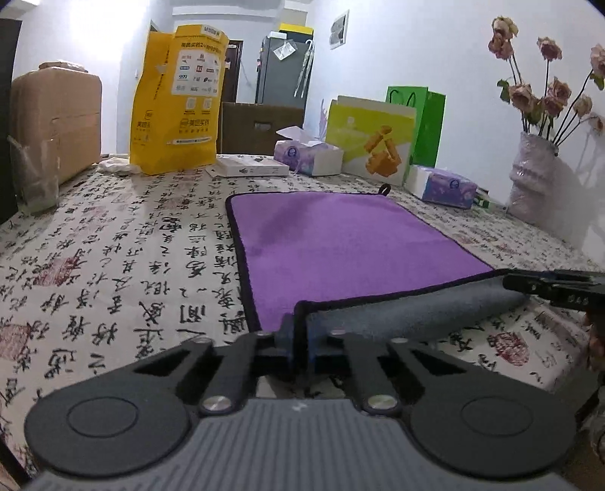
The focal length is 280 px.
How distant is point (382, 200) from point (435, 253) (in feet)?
0.614

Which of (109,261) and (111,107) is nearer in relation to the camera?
(109,261)

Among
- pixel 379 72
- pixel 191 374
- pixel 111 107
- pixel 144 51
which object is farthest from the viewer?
pixel 144 51

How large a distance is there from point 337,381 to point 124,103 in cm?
323.4

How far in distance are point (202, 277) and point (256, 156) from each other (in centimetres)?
47.5

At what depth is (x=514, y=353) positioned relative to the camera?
0.557 feet

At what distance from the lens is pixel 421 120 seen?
0.631 m

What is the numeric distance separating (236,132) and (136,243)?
1.139 meters

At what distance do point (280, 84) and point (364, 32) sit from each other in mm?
1467

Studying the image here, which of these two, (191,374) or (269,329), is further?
(269,329)

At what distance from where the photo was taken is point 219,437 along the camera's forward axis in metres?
0.046

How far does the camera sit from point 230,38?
362.4cm

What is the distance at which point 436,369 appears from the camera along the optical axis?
75 millimetres

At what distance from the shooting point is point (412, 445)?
0.043 metres

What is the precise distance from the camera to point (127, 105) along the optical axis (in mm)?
2330

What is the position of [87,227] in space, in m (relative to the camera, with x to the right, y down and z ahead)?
(-0.258, -0.030, 0.268)

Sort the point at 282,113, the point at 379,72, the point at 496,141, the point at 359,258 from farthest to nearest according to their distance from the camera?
the point at 379,72 > the point at 282,113 > the point at 496,141 > the point at 359,258

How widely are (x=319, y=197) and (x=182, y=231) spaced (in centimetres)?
22.5

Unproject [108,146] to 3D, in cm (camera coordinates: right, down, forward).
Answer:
(-192.8, -105.8, 219.4)

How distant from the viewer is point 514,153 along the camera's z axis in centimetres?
70.8

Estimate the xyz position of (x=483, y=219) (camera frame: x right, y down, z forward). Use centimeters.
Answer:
(39.4, -7.3, 52.1)

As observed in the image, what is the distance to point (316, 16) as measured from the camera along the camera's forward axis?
2.501 m

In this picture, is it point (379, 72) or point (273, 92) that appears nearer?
point (379, 72)
